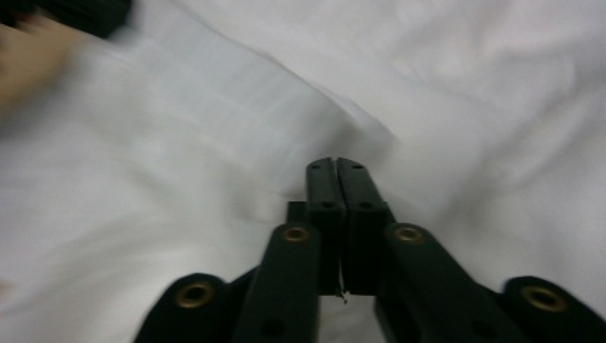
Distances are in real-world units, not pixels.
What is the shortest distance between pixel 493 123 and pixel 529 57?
0.205 ft

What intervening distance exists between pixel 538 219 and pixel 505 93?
8.0 centimetres

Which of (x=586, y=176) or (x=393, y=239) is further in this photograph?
(x=586, y=176)

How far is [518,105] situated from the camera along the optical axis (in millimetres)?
177

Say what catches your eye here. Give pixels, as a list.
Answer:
- cloth [177,143]

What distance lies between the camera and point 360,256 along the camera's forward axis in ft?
0.263

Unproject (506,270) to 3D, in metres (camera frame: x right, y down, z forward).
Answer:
(0.082, 0.039, 0.123)

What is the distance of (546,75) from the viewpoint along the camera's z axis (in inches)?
7.27

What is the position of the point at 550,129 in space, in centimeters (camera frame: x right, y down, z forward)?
(13.4, -2.3, 16.5)

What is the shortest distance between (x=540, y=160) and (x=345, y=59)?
137 millimetres

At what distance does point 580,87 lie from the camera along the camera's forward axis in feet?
0.576

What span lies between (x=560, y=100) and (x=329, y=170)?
0.512ft

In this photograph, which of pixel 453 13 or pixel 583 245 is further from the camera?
pixel 453 13

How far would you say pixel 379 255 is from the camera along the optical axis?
7.8 centimetres

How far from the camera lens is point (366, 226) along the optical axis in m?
0.079

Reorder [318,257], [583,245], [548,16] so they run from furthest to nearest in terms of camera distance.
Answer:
1. [548,16]
2. [583,245]
3. [318,257]

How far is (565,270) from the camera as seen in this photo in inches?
4.77

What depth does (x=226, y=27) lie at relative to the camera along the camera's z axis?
270mm
